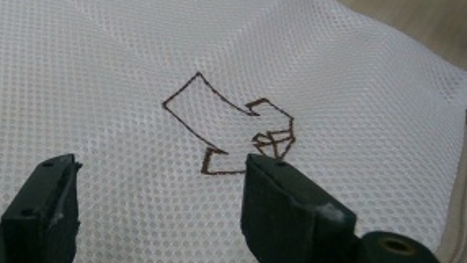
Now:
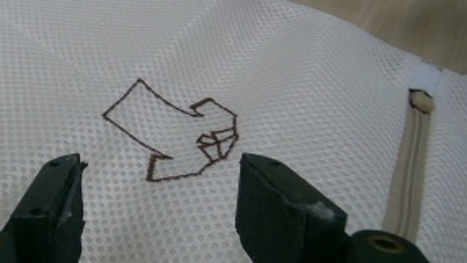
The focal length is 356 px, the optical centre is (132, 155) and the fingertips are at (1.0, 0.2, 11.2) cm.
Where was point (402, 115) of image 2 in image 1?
[461, 135]
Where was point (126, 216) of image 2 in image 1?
[180, 205]
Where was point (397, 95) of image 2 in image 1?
[455, 115]
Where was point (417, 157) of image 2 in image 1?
out of view
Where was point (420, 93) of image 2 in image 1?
out of view
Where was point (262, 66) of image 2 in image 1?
[319, 71]
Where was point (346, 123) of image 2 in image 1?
[405, 137]
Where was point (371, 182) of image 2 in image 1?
[430, 197]
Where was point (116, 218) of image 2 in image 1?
[170, 205]
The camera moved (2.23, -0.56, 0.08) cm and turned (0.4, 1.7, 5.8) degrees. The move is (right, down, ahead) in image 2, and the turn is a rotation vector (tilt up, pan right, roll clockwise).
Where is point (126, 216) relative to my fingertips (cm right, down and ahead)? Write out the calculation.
Same point in image 1: (180, 205)
Lens distortion: small
Corrected for the turn = (180, 205) rotated by (-0.4, -1.7, -5.8) degrees = (174, 203)
Shift in x = 174 - 126 = 48 px
Pixels from centre = 174 - 132 = 42 px
Depth = (focal length * move right - pixels from centre * move ahead) / shift = (356 * 2.23 - 42 * 0.08) / 48 = (793.88 - 3.36) / 48 = 790.52 / 48 = 16.5 cm
Right of the camera = (x - centre x) * depth / focal length = (126 - 132) * 16.5 / 356 = -0.3 cm
Down from the camera = (y - centre y) * depth / focal length = (216 - 155) * 16.5 / 356 = 2.8 cm
From the fingertips = (right, down, depth) - fingertips = (-0.3, 2.8, 16.5) - (1.0, 0.2, 11.2) = (-1.3, 2.6, 5.3) cm
Between the fingers? no
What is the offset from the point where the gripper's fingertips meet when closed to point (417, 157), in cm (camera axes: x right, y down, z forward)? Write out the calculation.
Same point in image 1: out of view, so can't triangulate
Depth ≈ 18.7 cm
Right of the camera ≈ 15.2 cm
Down from the camera ≈ 0.1 cm
From the fingertips = (right, down, depth) - fingertips = (15.2, 0.1, 18.7) - (1.0, 0.2, 11.2) = (14.2, -0.1, 7.5) cm
Between the fingers? no
